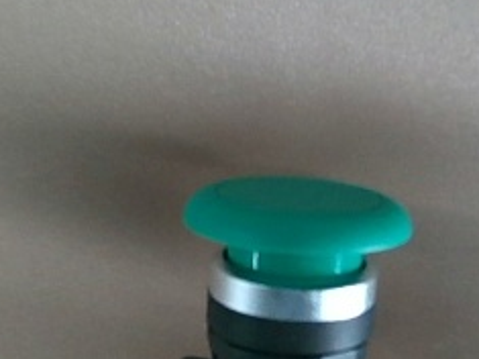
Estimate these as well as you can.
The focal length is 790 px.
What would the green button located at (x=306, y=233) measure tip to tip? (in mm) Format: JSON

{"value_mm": 40}

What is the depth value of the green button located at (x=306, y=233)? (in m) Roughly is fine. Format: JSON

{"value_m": 0.13}

